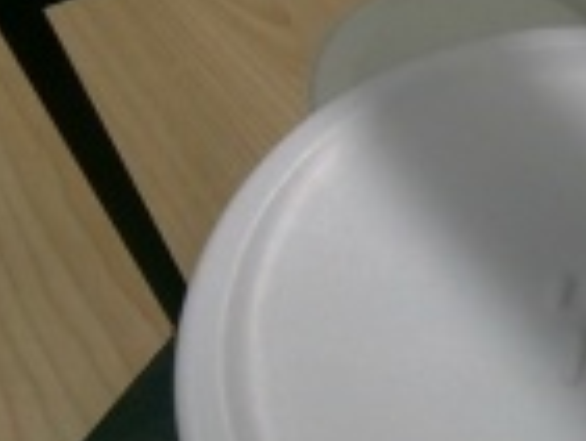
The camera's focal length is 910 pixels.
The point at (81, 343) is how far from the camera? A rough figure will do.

The distance from the camera to the point at (81, 343) is 31 cm.

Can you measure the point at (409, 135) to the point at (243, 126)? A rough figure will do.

The direct distance between the point at (409, 135) and the point at (243, 126) works out to 30 cm.

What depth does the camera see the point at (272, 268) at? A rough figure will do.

Measured from the camera, the point at (272, 268) is 6 cm away.

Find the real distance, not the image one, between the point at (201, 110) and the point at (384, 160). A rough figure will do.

The distance from the point at (201, 110) to the point at (384, 160) is 31 cm.

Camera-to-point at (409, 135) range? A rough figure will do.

The distance between the lens and the point at (409, 135) is 7 cm.

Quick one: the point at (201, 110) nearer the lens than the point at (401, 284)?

No.

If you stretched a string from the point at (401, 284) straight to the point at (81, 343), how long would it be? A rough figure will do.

The 3D distance between the point at (401, 284) and the point at (81, 343) comes to 27 cm.

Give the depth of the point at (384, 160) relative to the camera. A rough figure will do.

The camera is separated from the point at (384, 160) by 7 cm.

